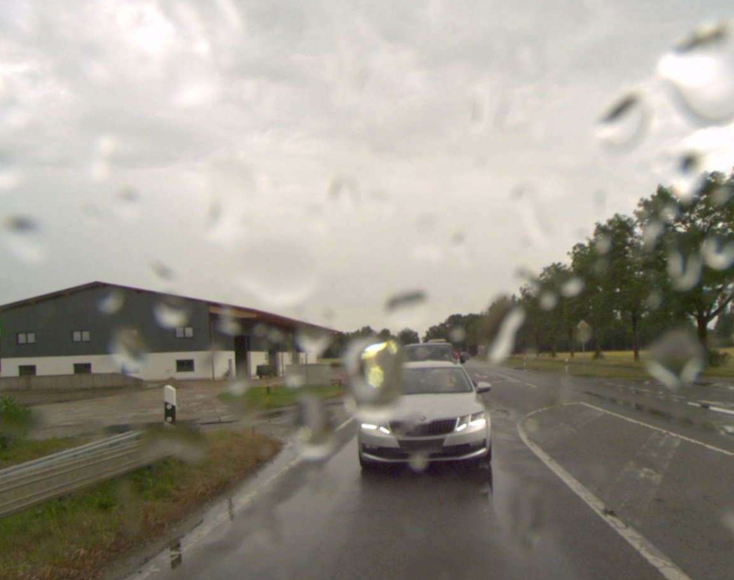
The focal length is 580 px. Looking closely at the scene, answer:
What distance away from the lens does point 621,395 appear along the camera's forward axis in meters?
18.7

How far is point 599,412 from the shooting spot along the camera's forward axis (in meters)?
13.6

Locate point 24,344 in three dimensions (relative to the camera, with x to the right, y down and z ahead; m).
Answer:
(-35.12, 6.08, 64.24)

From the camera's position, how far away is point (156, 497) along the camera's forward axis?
259 inches

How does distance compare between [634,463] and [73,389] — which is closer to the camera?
[634,463]

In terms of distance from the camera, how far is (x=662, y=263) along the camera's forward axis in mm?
38346

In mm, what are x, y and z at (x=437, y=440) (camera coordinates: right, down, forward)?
(890, 1836, 6784)

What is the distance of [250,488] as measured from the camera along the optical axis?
7469mm

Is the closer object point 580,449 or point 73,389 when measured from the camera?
point 580,449

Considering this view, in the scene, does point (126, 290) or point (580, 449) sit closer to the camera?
point (580, 449)

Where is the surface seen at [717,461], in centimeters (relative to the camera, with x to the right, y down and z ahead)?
(498, 240, 739)

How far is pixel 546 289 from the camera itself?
215 ft

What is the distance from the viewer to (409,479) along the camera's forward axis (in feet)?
23.1

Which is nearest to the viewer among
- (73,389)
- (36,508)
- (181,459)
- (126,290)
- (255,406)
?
(36,508)

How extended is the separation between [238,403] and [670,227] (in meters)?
25.9

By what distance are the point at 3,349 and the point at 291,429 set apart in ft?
202

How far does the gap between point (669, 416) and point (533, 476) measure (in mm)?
7580

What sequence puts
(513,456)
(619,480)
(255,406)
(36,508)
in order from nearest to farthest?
(36,508) < (619,480) < (513,456) < (255,406)

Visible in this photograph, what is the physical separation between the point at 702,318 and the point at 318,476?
113ft

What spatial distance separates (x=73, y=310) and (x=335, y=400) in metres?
49.4

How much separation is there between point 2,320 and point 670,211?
6438 cm

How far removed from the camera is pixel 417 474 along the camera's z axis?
7.34 metres

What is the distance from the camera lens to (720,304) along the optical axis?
112 ft
